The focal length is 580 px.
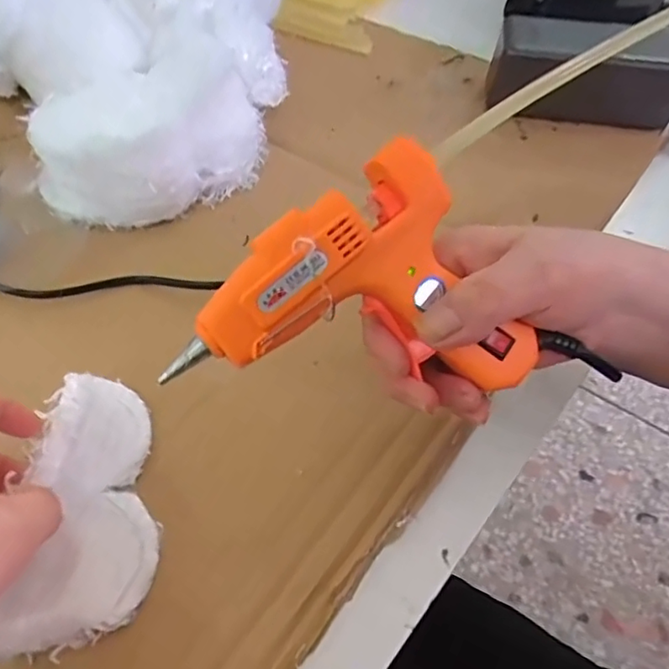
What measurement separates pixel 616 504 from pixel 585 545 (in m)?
0.11

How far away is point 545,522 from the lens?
109.4 centimetres

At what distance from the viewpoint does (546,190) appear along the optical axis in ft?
1.42

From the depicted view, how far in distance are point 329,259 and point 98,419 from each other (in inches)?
6.00

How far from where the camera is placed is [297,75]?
547mm

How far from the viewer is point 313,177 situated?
0.42 meters

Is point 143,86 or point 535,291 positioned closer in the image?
point 535,291

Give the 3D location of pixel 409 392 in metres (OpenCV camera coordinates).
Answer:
(0.030, 0.024, 0.242)

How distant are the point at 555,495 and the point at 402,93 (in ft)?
2.90

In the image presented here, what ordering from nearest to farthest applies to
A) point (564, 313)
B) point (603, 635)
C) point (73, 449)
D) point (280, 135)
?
point (564, 313), point (73, 449), point (280, 135), point (603, 635)

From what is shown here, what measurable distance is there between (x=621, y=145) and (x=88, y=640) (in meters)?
0.48

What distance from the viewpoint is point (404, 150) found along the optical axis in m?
0.23

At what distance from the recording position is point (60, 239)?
1.208 feet

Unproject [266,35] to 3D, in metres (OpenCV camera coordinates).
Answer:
(-0.054, -0.226, 0.439)

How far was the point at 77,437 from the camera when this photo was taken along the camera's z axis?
0.887 ft

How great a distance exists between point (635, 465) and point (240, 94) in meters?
1.07

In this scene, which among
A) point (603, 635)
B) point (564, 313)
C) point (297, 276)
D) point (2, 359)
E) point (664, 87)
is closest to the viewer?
point (297, 276)

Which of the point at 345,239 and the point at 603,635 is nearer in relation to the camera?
the point at 345,239

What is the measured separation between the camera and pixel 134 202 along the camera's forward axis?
36.4cm

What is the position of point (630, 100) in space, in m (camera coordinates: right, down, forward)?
(0.208, -0.166, 0.442)

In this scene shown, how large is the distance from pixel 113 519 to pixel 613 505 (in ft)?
3.56

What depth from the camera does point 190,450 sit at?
29.3 cm

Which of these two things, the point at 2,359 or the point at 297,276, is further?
the point at 2,359
